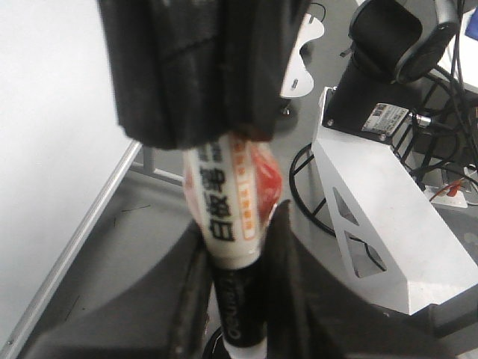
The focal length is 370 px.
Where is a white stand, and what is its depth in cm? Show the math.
Pixel: (379, 207)
Edges: (336, 233), (410, 178)
Apparent size = sqrt((410 - 336)^2 + (233 - 178)^2) = 92 px
True size: about 12.6 cm
Depth = focal length * true size / apparent size = 370 * 12.6 / 92 = 50.7 cm
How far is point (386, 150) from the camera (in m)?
0.49
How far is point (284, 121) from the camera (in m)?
1.75
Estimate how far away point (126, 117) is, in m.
0.08
